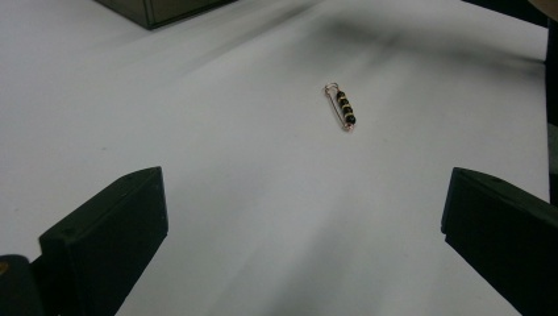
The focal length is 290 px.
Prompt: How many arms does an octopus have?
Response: An octopus has eight arms.

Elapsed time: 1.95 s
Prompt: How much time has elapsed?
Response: The elapsed time is 1.95 s.

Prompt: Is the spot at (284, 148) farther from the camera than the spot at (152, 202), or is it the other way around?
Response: The spot at (284, 148).

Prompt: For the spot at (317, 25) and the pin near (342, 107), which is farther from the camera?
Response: The spot at (317, 25).

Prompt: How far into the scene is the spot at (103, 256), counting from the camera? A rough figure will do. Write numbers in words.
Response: Sixty millimetres.

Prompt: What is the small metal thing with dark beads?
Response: It looks like a safety pin strung with beads.

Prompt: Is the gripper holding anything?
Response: No, the gripper's jaws are open and empty.

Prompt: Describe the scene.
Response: A small beaded pin lies on a smooth, pale surface, beyond a pair of open black gripper jaws. Part of a dark, boxy object shows at the top left. Soft shadows fall across the surface.

